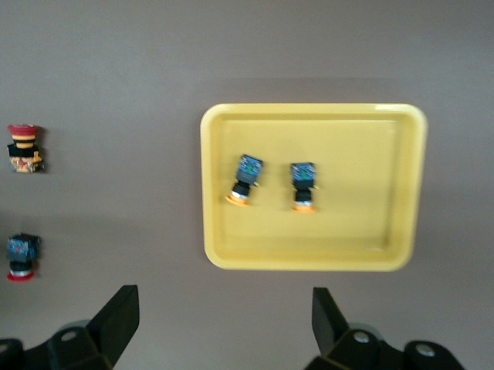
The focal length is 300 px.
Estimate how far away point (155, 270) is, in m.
0.53
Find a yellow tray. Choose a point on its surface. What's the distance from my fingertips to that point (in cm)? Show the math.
Where the fingertips would meet: at (229, 294), depth: about 16.4 cm
Yellow tray: at (364, 148), depth: about 47.2 cm
Ahead = object depth - fingertip depth = 47.2 - 16.4 = 30.8 cm
Right of the fingertips: about 19.4 cm
Down from the fingertips: about -12.0 cm
Straight-line distance = sqrt(ahead^2 + right^2 + down^2) = sqrt(30.8^2 + 19.4^2 + (-12.0)^2) = 38.3 cm
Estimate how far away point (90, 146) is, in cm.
49.0
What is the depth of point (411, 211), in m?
0.47
